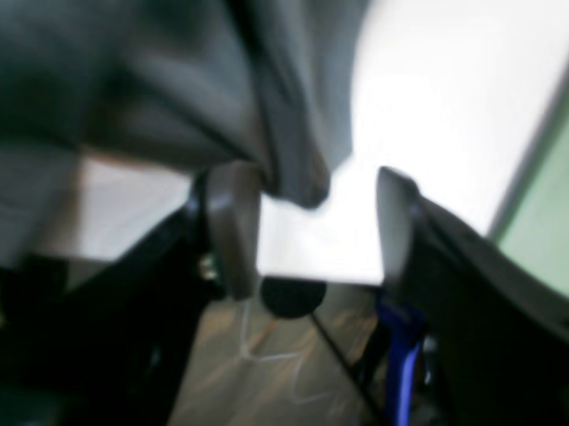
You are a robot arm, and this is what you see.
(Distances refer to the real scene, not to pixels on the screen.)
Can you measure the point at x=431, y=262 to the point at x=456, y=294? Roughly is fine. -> 1 cm.
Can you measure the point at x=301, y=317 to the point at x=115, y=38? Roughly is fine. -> 99 cm.
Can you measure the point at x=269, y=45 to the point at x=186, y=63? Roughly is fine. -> 3 cm.
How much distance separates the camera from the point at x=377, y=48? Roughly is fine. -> 14 cm.
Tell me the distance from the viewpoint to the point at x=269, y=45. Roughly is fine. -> 12 cm.
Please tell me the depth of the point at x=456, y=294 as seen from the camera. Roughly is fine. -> 7 cm.
